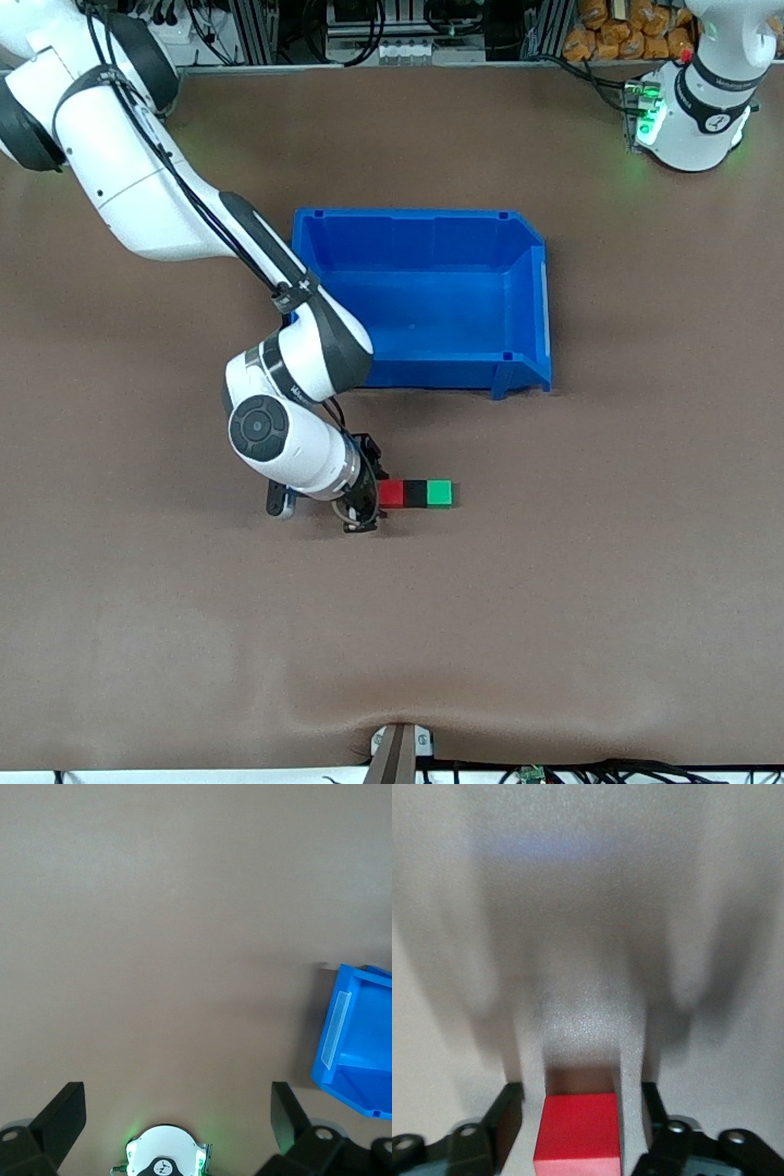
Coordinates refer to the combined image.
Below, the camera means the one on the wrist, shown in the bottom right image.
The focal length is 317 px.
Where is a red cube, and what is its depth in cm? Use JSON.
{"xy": [577, 1127], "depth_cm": 13.5}
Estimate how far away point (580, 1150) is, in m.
0.124
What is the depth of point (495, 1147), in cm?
11.9
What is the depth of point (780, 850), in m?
0.109
